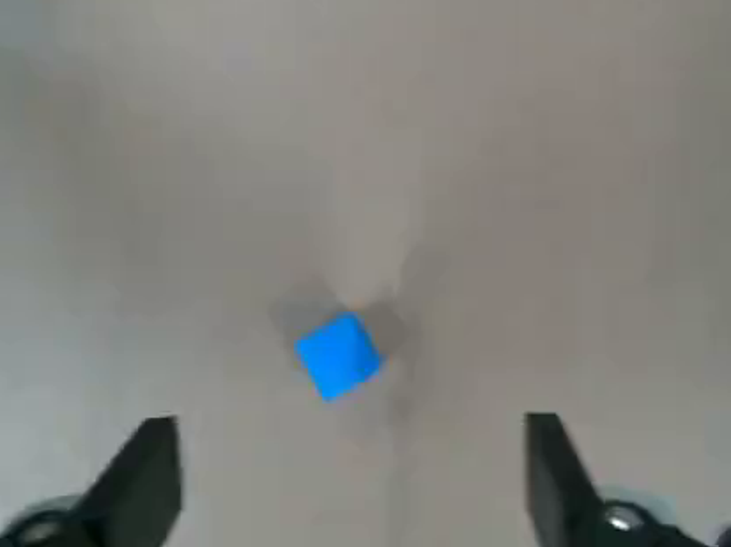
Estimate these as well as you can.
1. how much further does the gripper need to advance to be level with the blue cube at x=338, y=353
2.6 in
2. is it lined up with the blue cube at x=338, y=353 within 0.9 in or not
Yes
